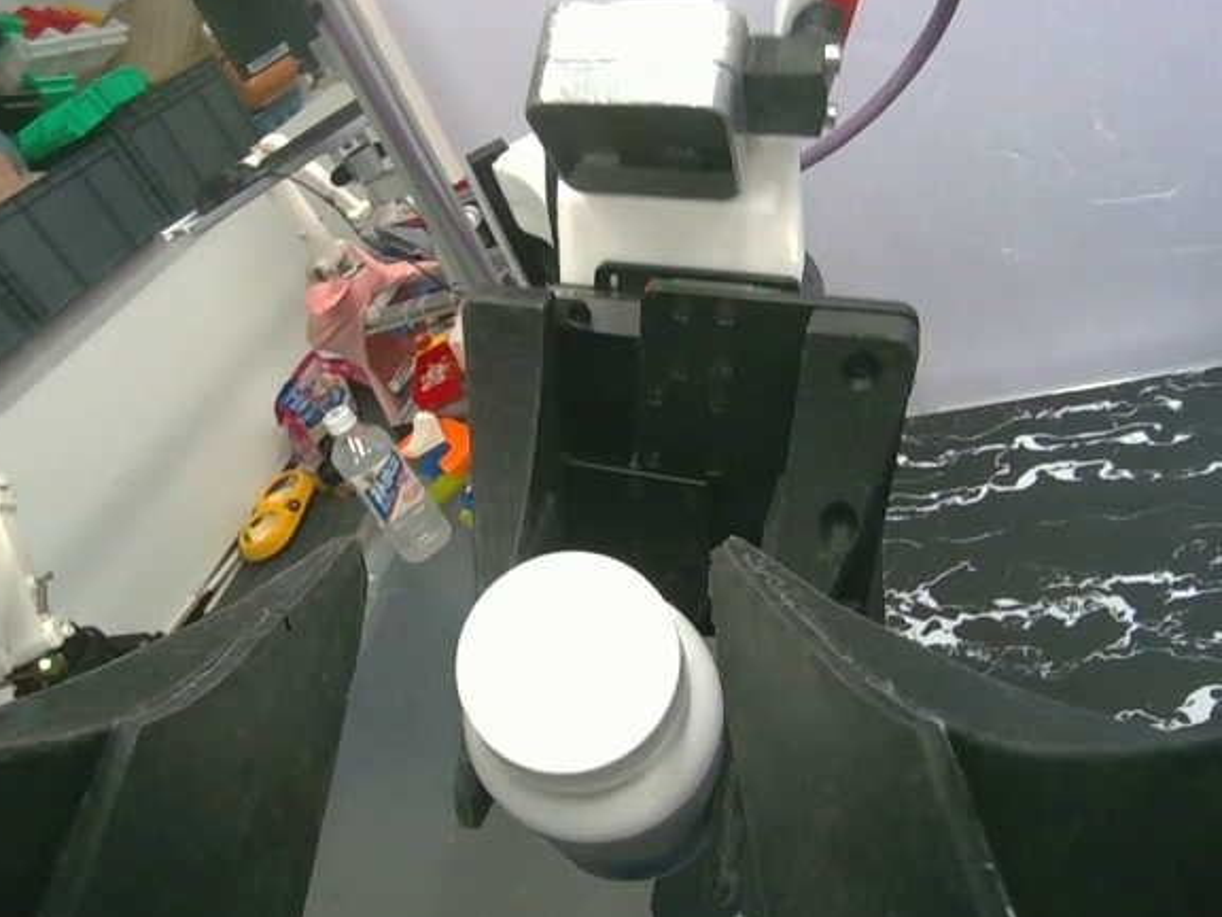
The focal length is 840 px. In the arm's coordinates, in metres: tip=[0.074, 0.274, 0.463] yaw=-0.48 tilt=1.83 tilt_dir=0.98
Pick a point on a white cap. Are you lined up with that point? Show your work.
White cap: at (569, 667)
Going straight down, the gripper lands at: (541, 564)
Offset right in the image ≈ 0.002 m
Offset up in the image ≈ -0.018 m
Image right, in the arm's axes = (cos(yaw), sin(yaw)) = (cos(-0.48), sin(-0.48)) = (0.887, -0.462)
Image up, in the arm's axes = (-sin(yaw), cos(yaw)) = (0.462, 0.887)
Move = offset right × image right + offset up × image up = 0.002 × (0.887, -0.462) + (-0.018) × (0.462, 0.887) = (-0.007, -0.017) m
New position = tip + move = (0.074, 0.274) + (-0.007, -0.017) = (0.067, 0.257) m
Length of the move = √((-0.007)² + (-0.017)²) = 0.018 m
Lined up (within 0.02 m)? 0.018 < 0.02, so yes
